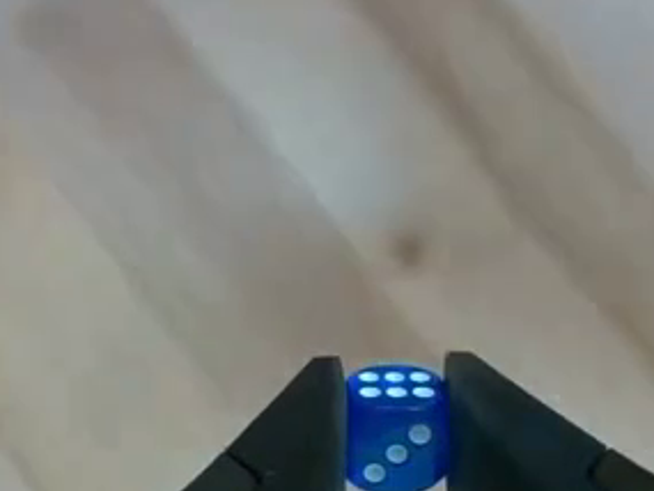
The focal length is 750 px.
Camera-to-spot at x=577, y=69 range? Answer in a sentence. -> It's about 154 mm away.
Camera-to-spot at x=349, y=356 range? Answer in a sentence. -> It's about 162 mm away.
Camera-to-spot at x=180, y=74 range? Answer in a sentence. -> It's about 162 mm away.
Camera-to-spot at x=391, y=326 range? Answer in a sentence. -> It's about 161 mm away.
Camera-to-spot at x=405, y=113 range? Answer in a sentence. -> It's about 158 mm away.
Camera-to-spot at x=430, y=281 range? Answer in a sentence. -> It's about 160 mm away.
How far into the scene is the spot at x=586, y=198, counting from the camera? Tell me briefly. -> 156 mm or so.
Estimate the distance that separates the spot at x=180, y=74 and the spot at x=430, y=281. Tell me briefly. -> 69 mm or so.
